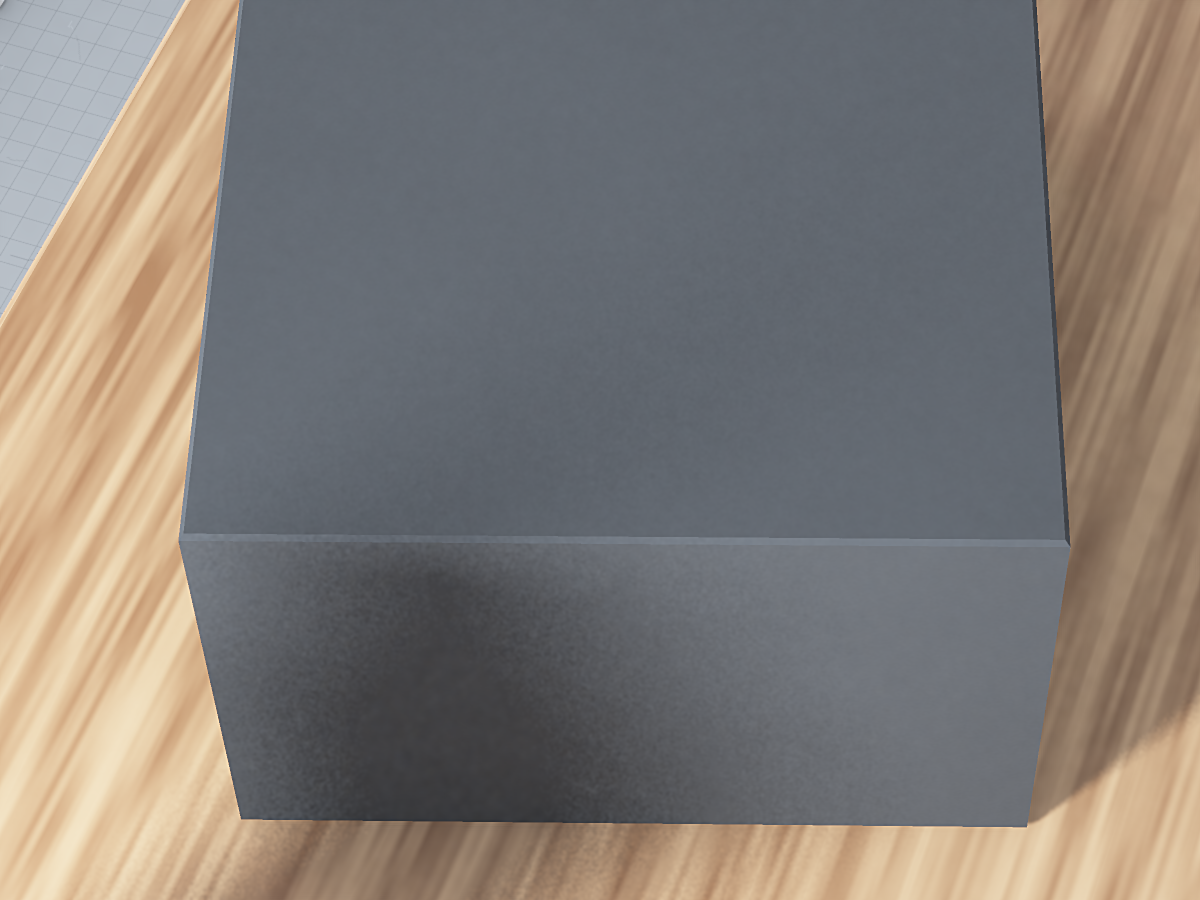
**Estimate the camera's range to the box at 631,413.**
roughly 21.2 inches

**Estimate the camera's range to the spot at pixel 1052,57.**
roughly 27.3 inches

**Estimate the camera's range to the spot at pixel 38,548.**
roughly 24.9 inches

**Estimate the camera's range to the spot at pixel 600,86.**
roughly 22.7 inches

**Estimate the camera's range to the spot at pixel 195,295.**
roughly 26.2 inches

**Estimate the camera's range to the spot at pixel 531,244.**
roughly 21.9 inches

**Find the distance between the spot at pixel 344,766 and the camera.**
roughly 22.9 inches

